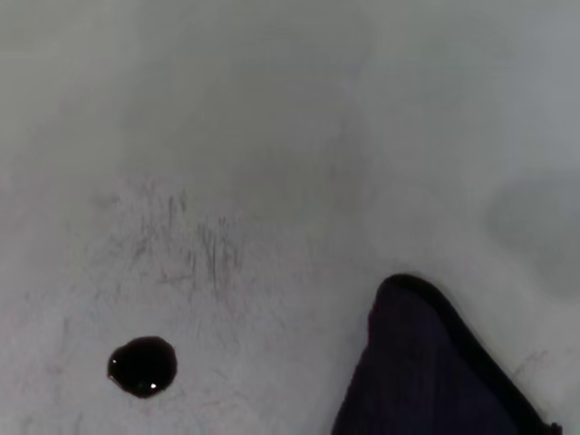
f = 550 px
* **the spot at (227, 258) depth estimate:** 25.0 centimetres
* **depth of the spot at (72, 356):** 24.2 centimetres
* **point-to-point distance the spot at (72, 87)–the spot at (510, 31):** 21.6 centimetres
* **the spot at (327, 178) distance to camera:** 25.7 centimetres
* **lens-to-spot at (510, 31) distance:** 27.4 centimetres
